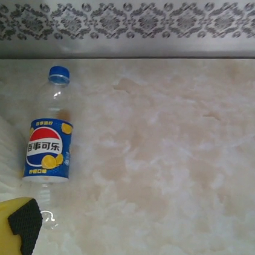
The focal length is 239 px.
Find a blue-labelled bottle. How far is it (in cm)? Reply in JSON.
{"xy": [48, 150], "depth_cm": 30.3}
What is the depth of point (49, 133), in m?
0.311
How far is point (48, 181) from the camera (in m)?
0.316
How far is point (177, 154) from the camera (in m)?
0.364
